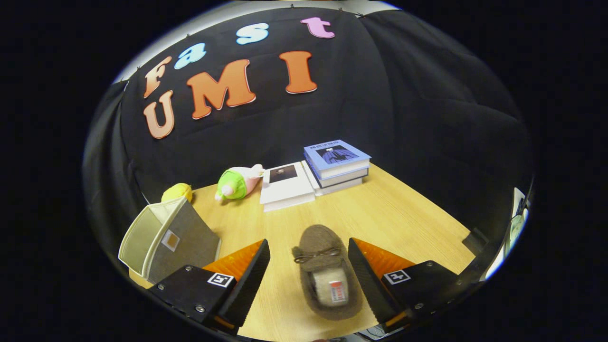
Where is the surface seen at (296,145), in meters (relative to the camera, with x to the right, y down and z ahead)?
(-0.064, -0.190, 0.795)

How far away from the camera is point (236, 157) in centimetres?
75.5

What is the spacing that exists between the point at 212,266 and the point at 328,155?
0.461m

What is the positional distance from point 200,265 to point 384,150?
3.294 ft

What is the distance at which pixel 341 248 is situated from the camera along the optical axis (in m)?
0.214

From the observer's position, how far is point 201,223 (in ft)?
0.946

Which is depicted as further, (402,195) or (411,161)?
(411,161)

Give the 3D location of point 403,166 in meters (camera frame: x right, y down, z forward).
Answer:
(0.577, -0.079, 0.825)

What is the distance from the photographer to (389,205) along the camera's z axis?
36.6cm

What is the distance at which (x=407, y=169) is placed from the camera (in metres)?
0.805

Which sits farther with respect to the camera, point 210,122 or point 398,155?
point 398,155

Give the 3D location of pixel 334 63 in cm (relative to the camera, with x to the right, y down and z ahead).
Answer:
(13.8, -69.8, 60.6)

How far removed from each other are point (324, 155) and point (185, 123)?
76.0 centimetres

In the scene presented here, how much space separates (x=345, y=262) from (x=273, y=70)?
87.3 cm

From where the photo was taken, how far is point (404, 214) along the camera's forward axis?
1.041 feet

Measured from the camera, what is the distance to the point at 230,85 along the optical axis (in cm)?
56.6

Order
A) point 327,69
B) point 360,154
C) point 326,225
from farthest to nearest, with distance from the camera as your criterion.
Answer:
point 327,69 > point 360,154 > point 326,225

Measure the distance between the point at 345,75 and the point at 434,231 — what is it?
2.854ft

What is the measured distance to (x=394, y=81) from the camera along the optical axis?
625 millimetres

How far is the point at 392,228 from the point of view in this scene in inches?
11.33

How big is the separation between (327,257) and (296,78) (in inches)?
32.45

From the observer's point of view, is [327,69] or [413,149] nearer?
[327,69]

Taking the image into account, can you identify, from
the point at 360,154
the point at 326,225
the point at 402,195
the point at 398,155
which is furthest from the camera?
the point at 398,155
